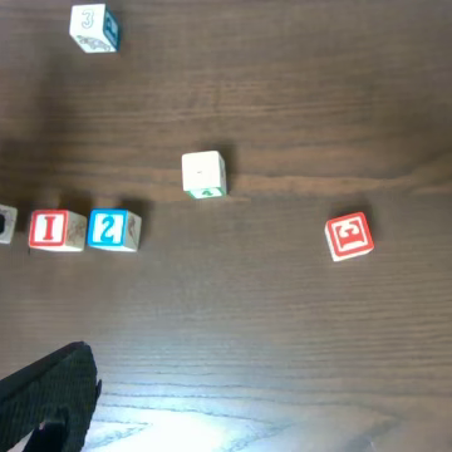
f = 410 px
If you stood facing the lens, would the blue-marked cube at (x=113, y=230) be on your right compared to the red-faced cube at (x=348, y=236)? yes
If you removed whichever of the pale cube at (x=204, y=163) or the blue-marked cube at (x=113, y=230) is further left in the image, which would remain? the pale cube
Which side edge of the image does the pale cube at (x=204, y=163) manage to be nearer to than the red-faced cube at (x=348, y=236), left or right? left
Suppose the photo is turned upside down. Does the pale cube at (x=204, y=163) end up nearer the bottom than the red-faced cube at (x=348, y=236)? yes
